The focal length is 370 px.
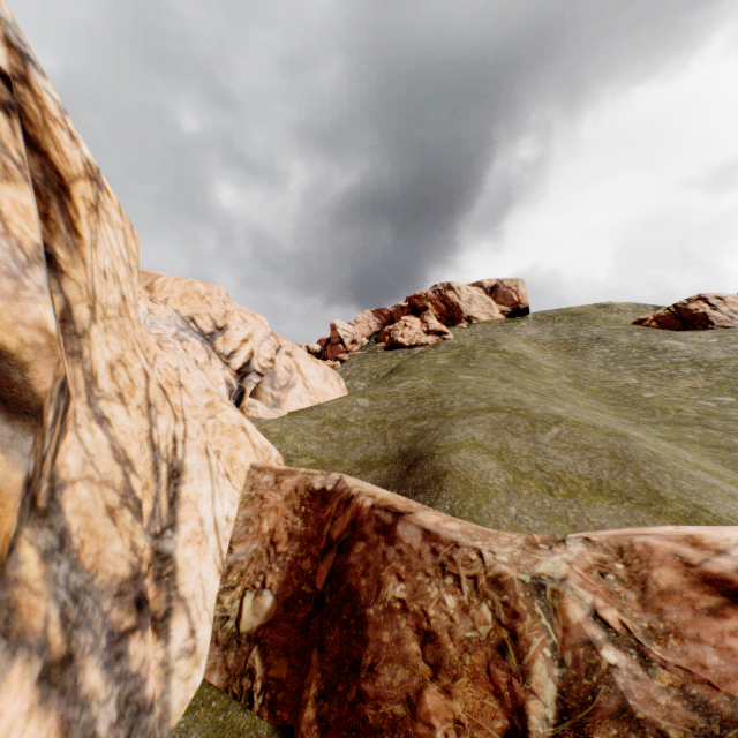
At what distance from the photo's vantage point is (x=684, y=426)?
17125 millimetres

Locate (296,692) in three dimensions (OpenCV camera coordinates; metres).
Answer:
(-1.07, 4.80, 5.48)

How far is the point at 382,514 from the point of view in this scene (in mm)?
6473

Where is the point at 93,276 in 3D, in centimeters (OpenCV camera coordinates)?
(-426, -144, 571)

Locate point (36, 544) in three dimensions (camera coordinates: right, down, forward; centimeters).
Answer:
(-299, 158, 332)

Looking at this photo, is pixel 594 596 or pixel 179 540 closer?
pixel 594 596

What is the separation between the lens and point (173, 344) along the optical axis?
12.0 metres

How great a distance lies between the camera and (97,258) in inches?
233

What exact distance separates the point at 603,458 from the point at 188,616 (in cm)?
1022

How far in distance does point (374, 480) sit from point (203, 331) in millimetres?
10974

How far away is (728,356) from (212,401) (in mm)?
37527

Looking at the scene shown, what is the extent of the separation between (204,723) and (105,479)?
4054mm

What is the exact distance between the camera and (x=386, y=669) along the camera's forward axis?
4789 mm

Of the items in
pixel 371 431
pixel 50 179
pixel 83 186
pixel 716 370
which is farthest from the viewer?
pixel 716 370

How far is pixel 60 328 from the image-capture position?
15.3 feet

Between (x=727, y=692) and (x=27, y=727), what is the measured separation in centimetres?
594

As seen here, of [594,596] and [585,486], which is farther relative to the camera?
[585,486]

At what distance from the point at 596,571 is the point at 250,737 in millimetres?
5333

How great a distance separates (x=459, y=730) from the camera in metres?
4.05

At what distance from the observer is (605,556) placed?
536 cm

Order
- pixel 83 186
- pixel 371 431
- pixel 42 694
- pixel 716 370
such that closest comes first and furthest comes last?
pixel 42 694 < pixel 83 186 < pixel 371 431 < pixel 716 370

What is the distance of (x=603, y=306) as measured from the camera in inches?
2753

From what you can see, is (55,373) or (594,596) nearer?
(55,373)
